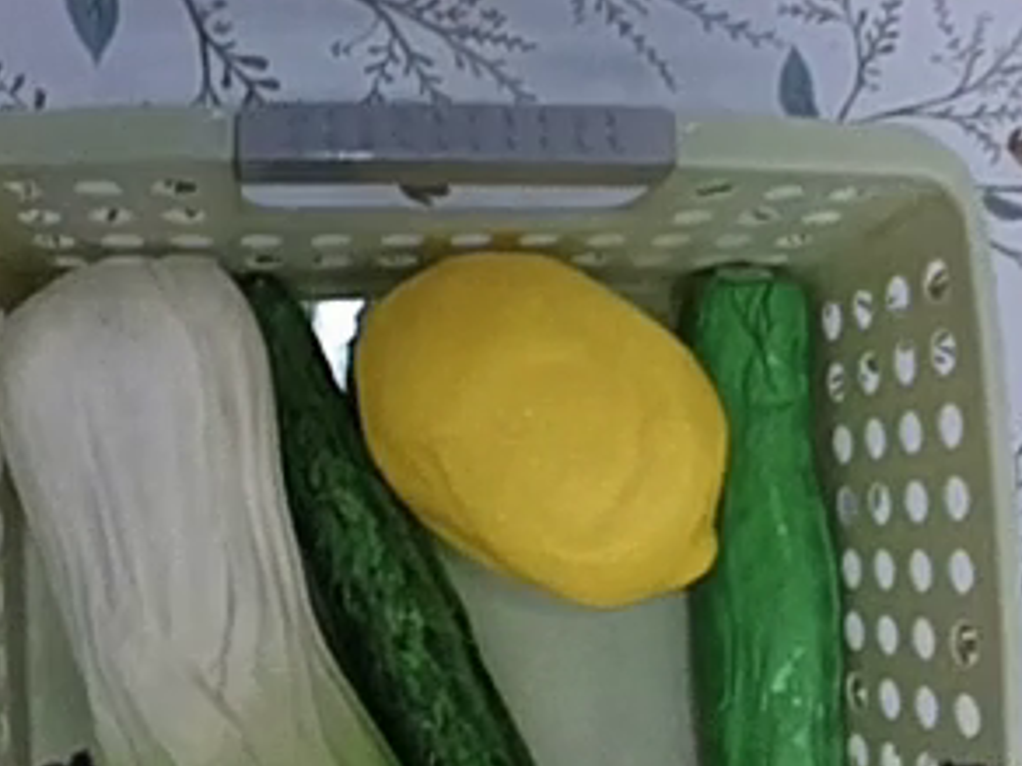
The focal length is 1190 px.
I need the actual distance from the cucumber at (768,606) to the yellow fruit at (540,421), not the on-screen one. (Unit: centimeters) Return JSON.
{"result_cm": 7.5}

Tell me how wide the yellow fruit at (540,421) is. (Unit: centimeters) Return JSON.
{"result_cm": 5.9}

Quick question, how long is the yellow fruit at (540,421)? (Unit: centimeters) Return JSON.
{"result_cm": 8.3}

